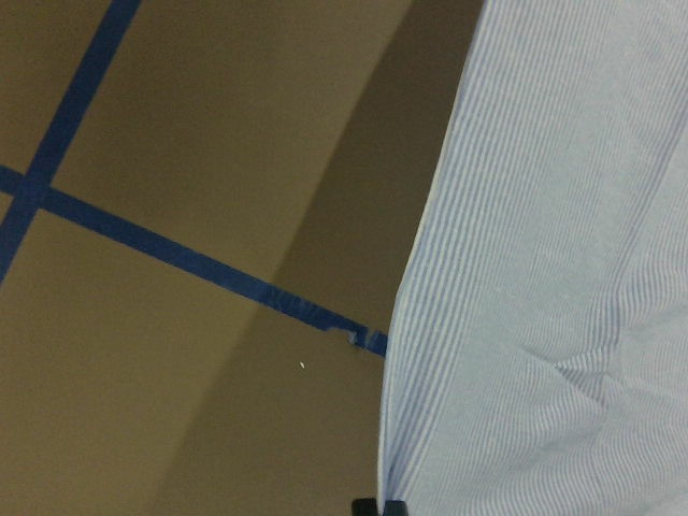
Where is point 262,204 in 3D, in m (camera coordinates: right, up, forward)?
(-0.036, 0.025, 0.222)

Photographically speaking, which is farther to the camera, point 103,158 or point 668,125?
point 668,125

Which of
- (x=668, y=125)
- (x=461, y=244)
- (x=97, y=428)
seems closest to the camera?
(x=461, y=244)

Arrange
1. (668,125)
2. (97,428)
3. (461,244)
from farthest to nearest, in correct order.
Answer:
(668,125)
(97,428)
(461,244)

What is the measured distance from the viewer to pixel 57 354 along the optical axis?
8.44 inches

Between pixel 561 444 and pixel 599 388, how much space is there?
0.113 feet

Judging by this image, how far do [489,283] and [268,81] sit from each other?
12.9 cm

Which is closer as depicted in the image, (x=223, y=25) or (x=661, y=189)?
(x=223, y=25)

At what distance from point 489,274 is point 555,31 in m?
0.11

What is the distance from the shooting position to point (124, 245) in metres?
0.21

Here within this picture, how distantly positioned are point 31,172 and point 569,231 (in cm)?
23.7

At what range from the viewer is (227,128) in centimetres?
21.6

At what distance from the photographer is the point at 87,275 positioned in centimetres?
21.3

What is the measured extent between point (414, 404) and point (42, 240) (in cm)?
16.6

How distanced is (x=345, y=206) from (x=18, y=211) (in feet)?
0.45

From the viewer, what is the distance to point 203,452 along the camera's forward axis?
230 millimetres

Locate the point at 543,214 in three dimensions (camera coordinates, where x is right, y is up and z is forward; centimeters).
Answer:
(8.9, 2.1, 22.4)

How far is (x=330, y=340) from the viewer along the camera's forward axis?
23.5cm

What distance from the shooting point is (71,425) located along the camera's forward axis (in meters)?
0.22

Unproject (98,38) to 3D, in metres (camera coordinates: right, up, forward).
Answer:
(-0.101, 0.092, 0.205)

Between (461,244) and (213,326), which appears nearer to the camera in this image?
(461,244)

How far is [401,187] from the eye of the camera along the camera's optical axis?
23.3 cm

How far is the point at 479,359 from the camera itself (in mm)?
211
